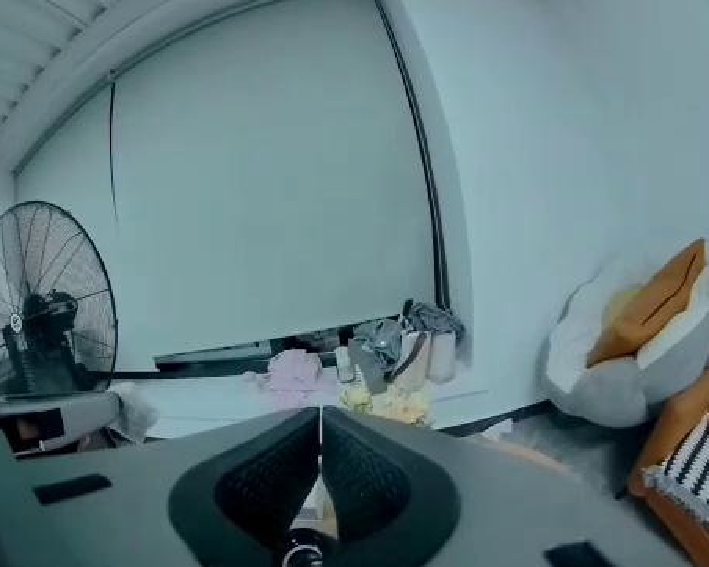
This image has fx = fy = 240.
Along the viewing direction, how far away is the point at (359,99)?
About 95.9 cm.
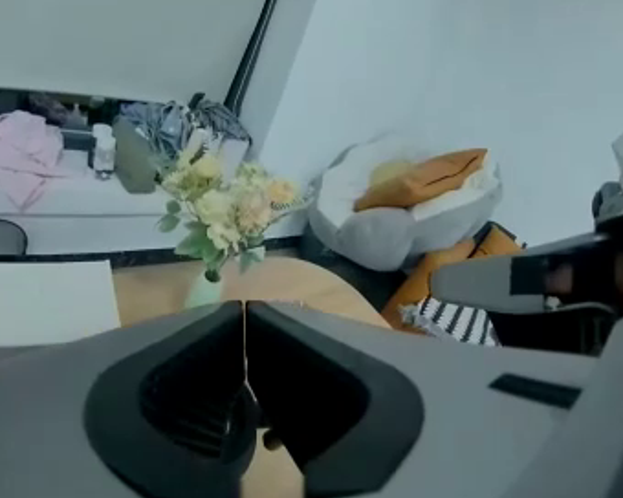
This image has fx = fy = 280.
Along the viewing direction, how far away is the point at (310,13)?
About 71.7 cm.
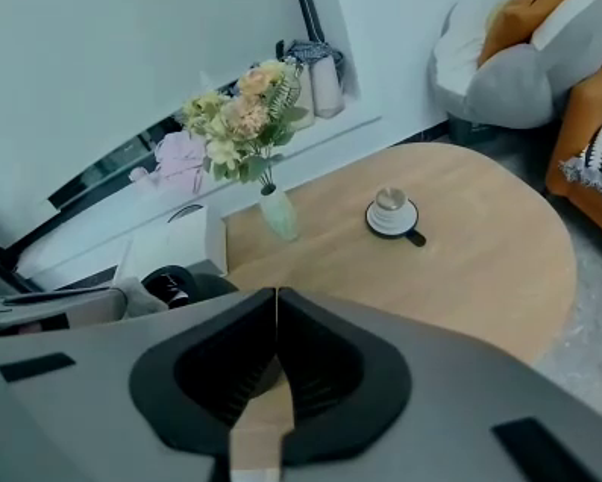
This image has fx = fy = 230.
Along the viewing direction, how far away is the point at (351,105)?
About 79.5 cm.
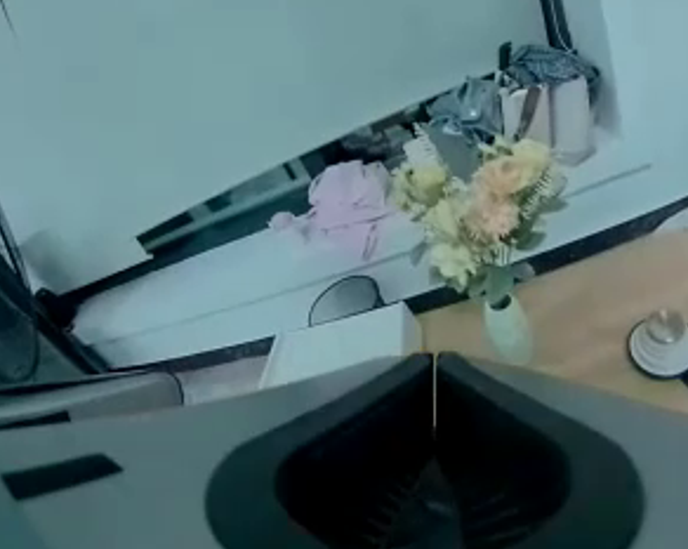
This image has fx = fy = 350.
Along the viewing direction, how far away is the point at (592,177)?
About 75.4 cm.
